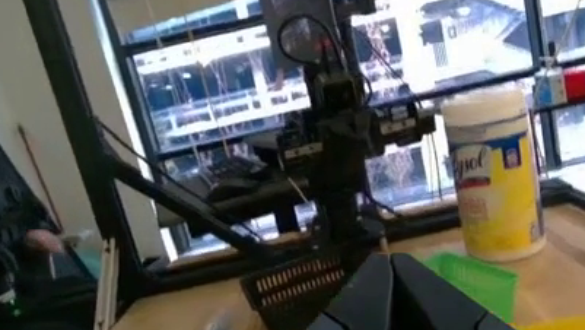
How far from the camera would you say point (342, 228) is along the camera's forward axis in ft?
2.455

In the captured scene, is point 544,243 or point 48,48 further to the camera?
point 48,48

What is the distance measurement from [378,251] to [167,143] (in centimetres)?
315.0

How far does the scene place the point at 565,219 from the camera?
0.648 meters

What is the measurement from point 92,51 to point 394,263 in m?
3.687

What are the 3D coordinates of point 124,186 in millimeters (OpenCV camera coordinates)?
(-270, 36, 811)

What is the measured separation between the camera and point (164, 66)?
362.2 centimetres

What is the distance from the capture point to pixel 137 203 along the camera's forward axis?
2.748 feet

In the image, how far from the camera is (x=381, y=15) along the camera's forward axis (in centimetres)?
353.5

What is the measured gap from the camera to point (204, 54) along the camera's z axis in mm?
3576

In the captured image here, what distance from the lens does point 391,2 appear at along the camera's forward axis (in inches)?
138.42

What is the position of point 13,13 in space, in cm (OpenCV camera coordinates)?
(-175.0, -95.1, 328.0)

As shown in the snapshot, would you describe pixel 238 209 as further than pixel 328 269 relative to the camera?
Yes

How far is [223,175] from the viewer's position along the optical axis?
120.5cm

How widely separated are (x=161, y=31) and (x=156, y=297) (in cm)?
310.8

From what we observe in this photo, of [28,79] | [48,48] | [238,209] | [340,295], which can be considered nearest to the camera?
[340,295]

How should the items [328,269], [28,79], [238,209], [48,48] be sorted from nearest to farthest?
[328,269]
[48,48]
[238,209]
[28,79]

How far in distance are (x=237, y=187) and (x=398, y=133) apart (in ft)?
1.880

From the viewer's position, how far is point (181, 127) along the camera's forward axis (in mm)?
3649

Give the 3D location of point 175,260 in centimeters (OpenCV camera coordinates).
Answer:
(-20.6, 17.2, 87.5)

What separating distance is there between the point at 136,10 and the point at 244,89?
936mm

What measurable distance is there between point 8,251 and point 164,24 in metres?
2.962

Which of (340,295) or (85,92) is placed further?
(85,92)
